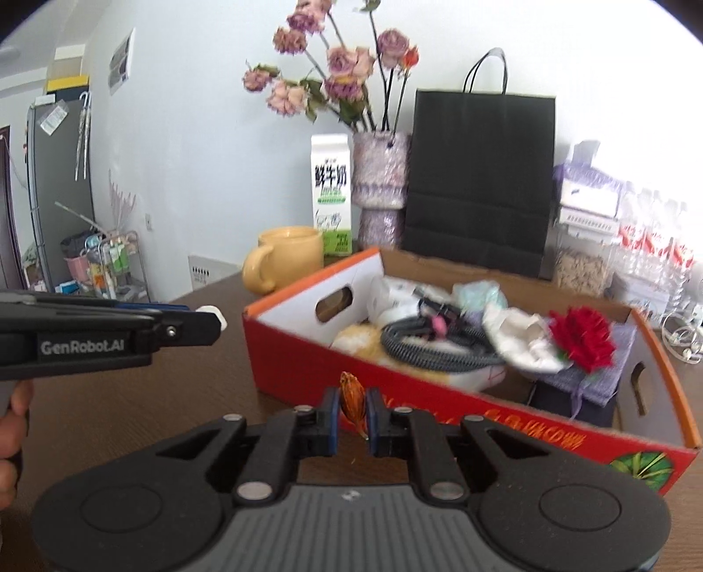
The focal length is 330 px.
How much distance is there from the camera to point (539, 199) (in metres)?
0.42

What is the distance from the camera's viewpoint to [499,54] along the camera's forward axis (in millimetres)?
417

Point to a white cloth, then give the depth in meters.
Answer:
[518, 334], 0.209 meters

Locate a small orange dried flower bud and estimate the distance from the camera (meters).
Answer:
(352, 402), 0.126 meters

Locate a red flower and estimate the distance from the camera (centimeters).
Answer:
[579, 336], 17.7 centimeters

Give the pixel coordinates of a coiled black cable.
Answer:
(435, 347)

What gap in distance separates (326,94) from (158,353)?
0.57m

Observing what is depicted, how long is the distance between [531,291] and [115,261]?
1681 mm

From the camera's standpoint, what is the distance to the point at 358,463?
0.20 metres

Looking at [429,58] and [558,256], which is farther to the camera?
[429,58]

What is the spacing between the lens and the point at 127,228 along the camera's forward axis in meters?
1.51

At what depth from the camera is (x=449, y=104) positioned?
0.46 meters

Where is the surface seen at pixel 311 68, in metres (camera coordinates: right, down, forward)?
(-0.103, -0.624, 0.640)

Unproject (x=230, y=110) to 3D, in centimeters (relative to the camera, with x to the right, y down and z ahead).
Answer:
(-38.6, -65.0, 82.6)

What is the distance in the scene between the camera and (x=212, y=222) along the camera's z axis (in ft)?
3.46

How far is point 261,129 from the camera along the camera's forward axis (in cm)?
79.4

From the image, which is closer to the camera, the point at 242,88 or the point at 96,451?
the point at 96,451

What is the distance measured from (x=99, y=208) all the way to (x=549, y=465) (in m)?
2.67

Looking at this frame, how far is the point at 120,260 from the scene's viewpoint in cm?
130.6

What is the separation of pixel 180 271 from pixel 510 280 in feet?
4.49

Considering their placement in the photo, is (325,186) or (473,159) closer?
(473,159)
